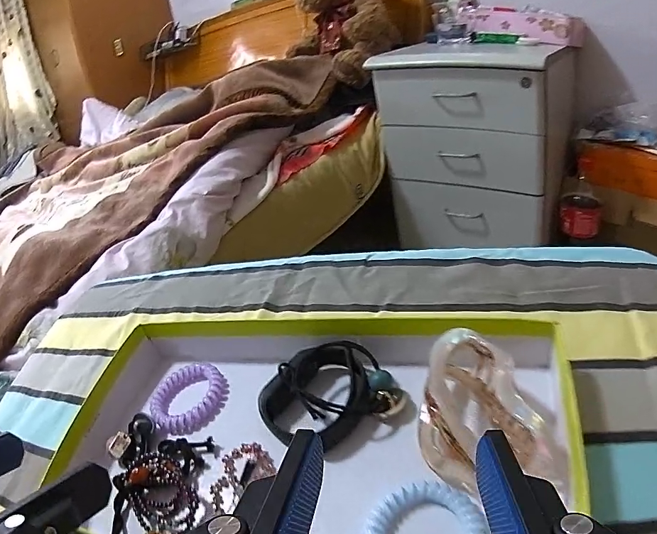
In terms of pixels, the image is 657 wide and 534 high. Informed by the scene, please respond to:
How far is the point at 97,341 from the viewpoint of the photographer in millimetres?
356

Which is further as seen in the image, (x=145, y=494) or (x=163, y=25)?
(x=163, y=25)

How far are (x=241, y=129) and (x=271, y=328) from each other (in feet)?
2.325

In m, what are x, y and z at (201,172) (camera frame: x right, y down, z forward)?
(-0.242, -0.182, 0.791)

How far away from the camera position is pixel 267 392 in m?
0.232

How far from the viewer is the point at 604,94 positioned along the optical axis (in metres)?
0.998

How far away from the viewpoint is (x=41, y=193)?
1.435 meters

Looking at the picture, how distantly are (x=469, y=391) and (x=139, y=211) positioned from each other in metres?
0.765

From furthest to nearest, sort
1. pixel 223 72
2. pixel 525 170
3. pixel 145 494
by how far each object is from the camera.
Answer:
pixel 223 72 → pixel 525 170 → pixel 145 494

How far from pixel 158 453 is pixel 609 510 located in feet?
0.765

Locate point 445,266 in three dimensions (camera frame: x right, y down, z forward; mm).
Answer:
(88, -1, 323)

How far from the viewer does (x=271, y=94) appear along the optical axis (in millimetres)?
1022

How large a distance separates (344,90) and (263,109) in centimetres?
23.0

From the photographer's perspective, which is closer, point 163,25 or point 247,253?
point 247,253

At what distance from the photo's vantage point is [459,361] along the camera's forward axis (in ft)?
0.643

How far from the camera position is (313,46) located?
1144mm

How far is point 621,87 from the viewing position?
0.956 metres

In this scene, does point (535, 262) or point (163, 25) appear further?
point (163, 25)

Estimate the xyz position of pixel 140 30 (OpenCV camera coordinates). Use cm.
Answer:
(-99.5, -123.2, 185.9)

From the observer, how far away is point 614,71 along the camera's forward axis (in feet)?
3.105

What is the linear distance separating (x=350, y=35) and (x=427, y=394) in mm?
1058

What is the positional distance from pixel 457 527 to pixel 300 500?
0.364 ft

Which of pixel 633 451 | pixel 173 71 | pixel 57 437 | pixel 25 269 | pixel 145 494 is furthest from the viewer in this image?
pixel 173 71
